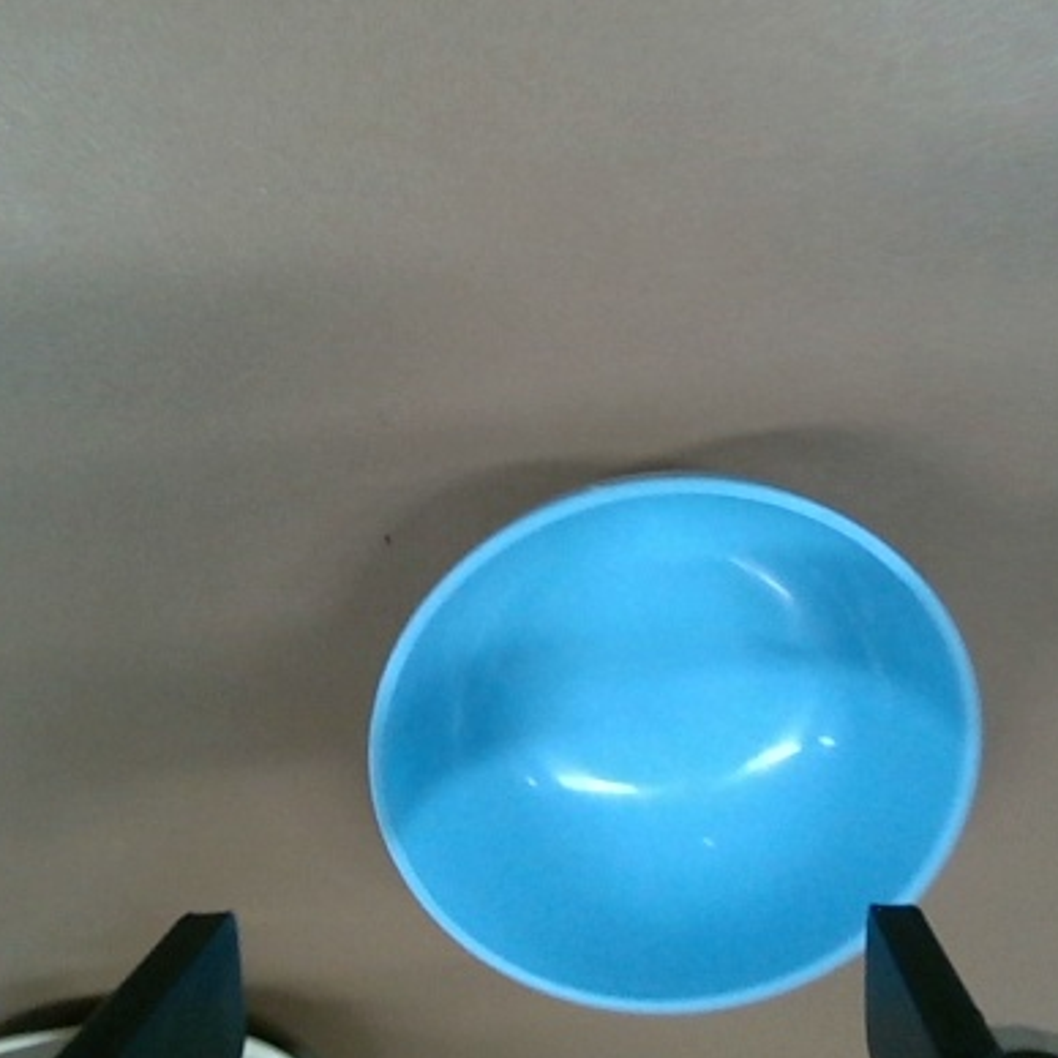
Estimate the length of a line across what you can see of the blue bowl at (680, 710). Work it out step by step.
True span ≈ 13.3 cm
Opposite edges: (372, 743), (977, 743)
Apparent span = 977 − 372 = 605 px
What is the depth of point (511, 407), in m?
0.26
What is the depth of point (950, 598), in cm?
28.4
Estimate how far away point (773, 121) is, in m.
0.24
